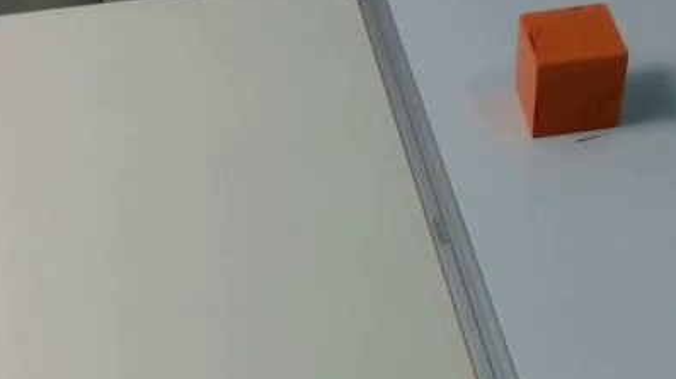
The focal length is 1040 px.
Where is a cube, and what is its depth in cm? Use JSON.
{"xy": [572, 72], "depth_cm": 56.9}
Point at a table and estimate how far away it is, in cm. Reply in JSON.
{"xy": [75, 333], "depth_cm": 53.8}
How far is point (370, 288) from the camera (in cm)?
54.7
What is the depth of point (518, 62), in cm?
61.1
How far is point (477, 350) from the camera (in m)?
0.51
